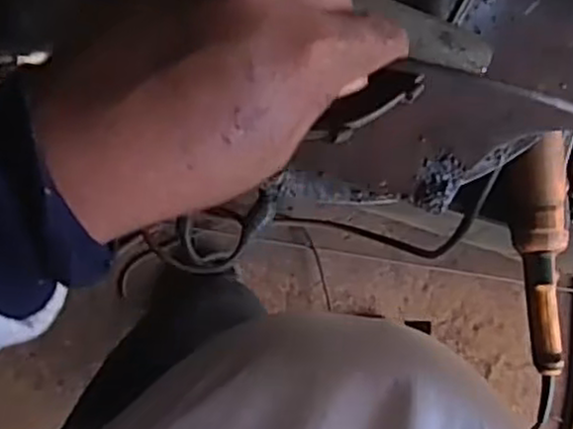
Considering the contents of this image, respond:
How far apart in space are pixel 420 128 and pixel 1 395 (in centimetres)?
107.1

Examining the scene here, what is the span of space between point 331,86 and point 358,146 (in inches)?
10.49

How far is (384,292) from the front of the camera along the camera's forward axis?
130.0cm

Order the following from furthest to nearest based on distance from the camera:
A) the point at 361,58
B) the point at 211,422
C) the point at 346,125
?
the point at 346,125 → the point at 211,422 → the point at 361,58

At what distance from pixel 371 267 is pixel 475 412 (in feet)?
3.21

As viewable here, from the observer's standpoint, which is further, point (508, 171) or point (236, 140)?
point (508, 171)

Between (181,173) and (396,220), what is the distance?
3.618ft

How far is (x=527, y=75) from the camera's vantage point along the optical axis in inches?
19.79

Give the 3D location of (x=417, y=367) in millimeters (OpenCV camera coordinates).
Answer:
(63, 71, 336)

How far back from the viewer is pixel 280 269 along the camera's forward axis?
51.73 inches

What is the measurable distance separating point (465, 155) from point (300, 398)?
0.27m

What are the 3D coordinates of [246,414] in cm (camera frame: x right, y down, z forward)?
(-1.4, 7.7, 28.5)

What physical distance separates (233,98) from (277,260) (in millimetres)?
1104

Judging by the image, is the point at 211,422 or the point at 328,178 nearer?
the point at 211,422

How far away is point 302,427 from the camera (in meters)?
0.28

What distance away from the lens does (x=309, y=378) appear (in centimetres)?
31.5

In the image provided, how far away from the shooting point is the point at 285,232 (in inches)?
51.73

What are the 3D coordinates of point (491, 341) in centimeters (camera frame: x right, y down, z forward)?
(37.9, 23.1, 128.8)

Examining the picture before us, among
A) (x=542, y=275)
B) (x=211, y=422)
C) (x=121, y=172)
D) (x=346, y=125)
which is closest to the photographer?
(x=121, y=172)

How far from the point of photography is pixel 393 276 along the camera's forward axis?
129.6cm

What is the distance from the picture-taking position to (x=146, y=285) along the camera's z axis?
1.32 meters

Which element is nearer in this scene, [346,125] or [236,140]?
[236,140]

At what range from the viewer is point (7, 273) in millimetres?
213
